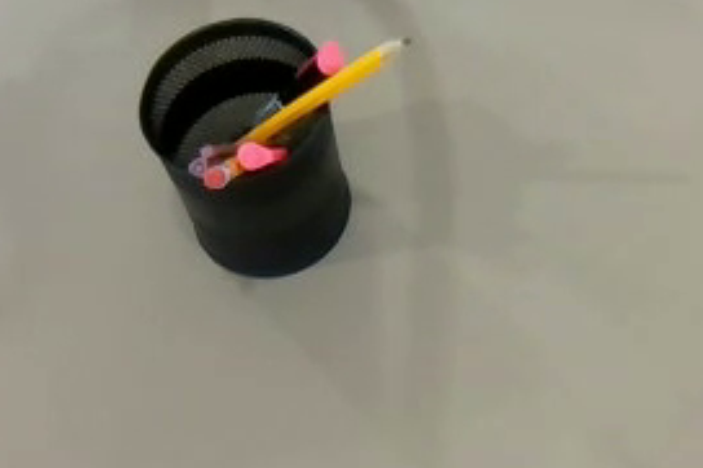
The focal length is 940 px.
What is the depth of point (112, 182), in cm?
49.8
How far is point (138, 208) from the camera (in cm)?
48.9
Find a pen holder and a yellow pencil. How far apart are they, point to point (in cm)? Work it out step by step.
Pen holder: pixel (277, 221), depth ≈ 41.6 cm
Yellow pencil: pixel (352, 76), depth ≈ 35.5 cm
Offset in the image plane ≈ 5.9 cm
Depth offset = 41.6 - 35.5 = 6.1 cm
Total distance = √(offset in the image plane² + depth offset²) = √(5.9² + 6.1²) = 8.5 cm
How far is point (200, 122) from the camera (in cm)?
43.7
